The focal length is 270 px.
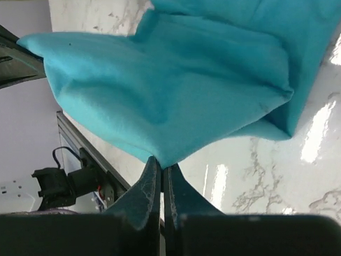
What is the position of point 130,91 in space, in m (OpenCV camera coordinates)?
(-0.028, -0.026, 0.190)

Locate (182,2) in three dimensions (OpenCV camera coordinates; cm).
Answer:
(1.2, -12.6, 27.3)

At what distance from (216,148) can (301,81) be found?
130 millimetres

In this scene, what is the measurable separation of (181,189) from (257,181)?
19.9 cm

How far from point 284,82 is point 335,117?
4.5 cm

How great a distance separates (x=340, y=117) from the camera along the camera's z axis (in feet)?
0.65

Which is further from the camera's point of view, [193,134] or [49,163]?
[49,163]

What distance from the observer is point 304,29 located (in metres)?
0.20

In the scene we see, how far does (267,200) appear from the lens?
0.27 metres

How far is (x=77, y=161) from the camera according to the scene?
0.79 metres

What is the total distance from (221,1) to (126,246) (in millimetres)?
245

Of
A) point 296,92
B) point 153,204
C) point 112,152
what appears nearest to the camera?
point 153,204

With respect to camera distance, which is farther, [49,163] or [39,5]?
[49,163]

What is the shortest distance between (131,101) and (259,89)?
100 mm

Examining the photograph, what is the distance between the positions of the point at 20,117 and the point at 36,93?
0.09 meters

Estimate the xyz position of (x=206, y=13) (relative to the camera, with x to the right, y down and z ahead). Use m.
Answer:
(0.034, -0.109, 0.257)

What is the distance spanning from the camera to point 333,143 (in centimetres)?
20.7

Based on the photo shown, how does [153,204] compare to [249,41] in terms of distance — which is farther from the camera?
[249,41]

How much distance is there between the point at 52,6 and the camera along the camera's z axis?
0.66 metres

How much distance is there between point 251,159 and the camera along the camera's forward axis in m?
0.28

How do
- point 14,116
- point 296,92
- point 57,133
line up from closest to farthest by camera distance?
point 296,92 < point 14,116 < point 57,133

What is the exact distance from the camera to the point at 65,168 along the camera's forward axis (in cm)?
94.1

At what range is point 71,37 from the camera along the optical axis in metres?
0.23
